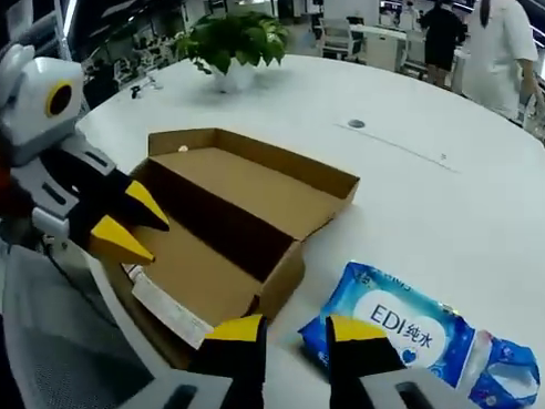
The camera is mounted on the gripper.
A string stretched from the surface at column 117, row 156 to the brown cardboard shoe box seen at column 229, row 218 would measure 528 mm.
In this image, the brown cardboard shoe box seen at column 229, row 218 is behind the white paper slip seen at column 166, row 305 by roughly 68 mm.
Depth comparison of the surface at column 256, row 318 and the surface at column 140, row 48: the farther is the surface at column 140, row 48.
Seen from the camera, the round white desk seen at column 438, row 207 lies at a depth of 312 mm.
Measured point to point, the white paper slip seen at column 166, row 305 and the green potted plant seen at column 233, row 41 are 685 mm apart.
The depth of the green potted plant seen at column 233, row 41 is 564 mm.
From the viewpoint of this photo, the surface at column 475, row 92 is 1693 mm away.
